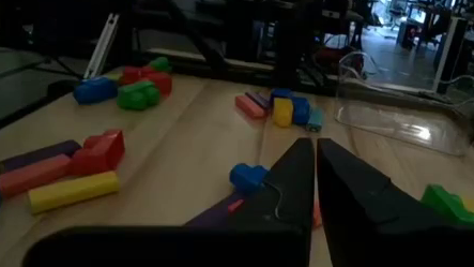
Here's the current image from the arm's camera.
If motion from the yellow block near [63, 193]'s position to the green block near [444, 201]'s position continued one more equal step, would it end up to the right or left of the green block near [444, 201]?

right

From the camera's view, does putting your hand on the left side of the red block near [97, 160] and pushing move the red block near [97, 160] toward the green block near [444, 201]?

yes

